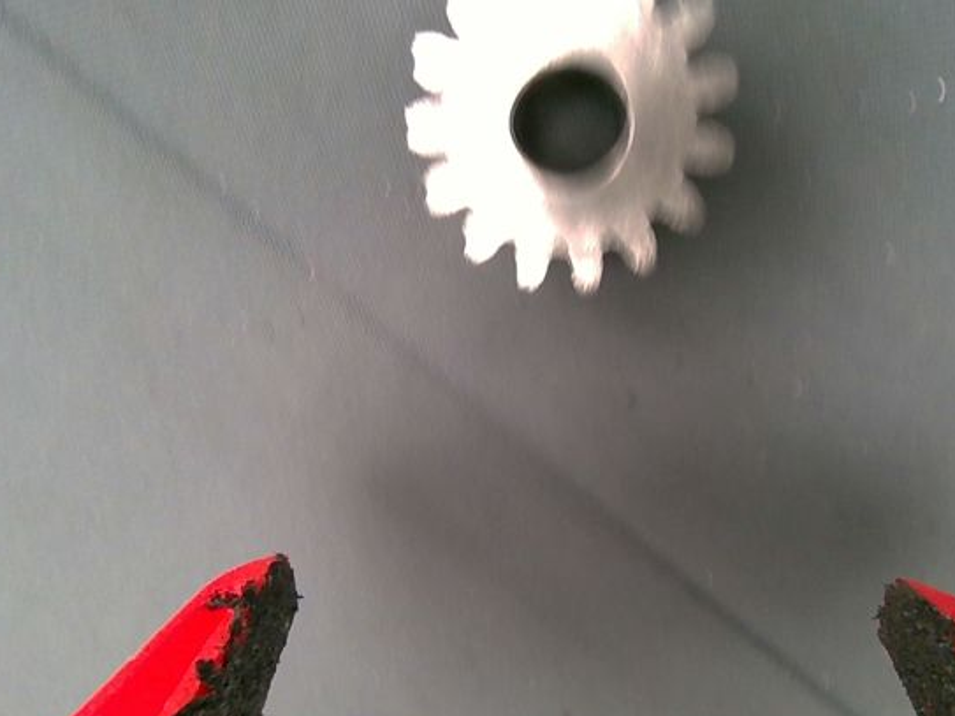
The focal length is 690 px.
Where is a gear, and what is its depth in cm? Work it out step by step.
Location: (524, 201)
Opposite edges: (408, 146), (732, 146)
Size in the image = 732 − 408 = 324 px
Real size ≈ 4.2 cm
Distance from the camera = focal length × real size / size in the image = 690 × 4.2 / 324 = 8.9 cm
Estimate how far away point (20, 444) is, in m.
0.135
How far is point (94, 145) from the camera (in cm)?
11.2
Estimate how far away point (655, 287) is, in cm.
11.7
